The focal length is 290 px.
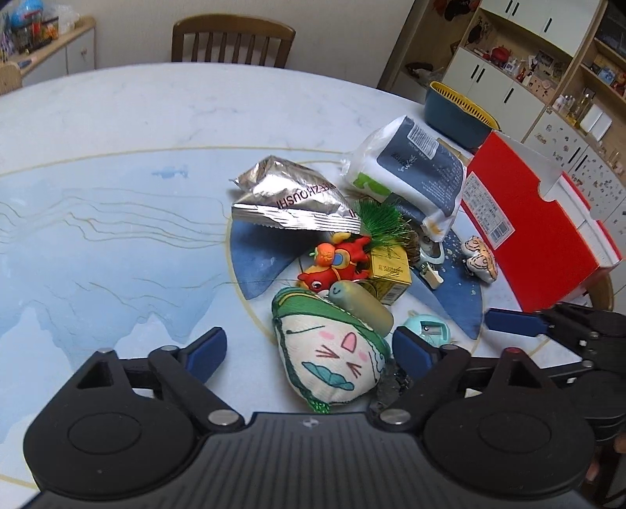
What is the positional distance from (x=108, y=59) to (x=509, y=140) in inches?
50.66

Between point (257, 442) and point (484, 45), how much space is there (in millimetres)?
3067

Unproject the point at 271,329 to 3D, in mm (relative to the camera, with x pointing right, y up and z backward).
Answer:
(-25, -44, -185)

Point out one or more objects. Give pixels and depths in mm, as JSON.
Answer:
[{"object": "blue-and-yellow basket", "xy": [458, 114], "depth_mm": 443}, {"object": "dark tissue pack", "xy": [415, 168], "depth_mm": 229}, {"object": "red toy", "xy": [337, 264], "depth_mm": 197}, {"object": "green-and-white plush face pouch", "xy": [333, 352], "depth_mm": 133}, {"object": "silver foil packet", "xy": [294, 204], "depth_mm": 199}]

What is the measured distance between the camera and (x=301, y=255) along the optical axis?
0.228 m

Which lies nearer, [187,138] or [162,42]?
[187,138]

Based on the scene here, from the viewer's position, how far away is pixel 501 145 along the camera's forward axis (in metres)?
0.278

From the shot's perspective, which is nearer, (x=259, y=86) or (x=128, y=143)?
(x=128, y=143)

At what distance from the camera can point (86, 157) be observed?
0.227 metres

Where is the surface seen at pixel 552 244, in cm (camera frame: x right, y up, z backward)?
(25.6, 1.7, -23.0)

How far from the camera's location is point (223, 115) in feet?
1.074

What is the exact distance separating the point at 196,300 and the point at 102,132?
0.255 meters

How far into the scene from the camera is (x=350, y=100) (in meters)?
0.467

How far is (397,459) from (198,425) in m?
0.046

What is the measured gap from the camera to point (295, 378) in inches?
5.17

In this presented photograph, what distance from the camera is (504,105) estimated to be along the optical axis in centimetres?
162.0

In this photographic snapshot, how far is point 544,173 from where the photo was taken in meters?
0.382
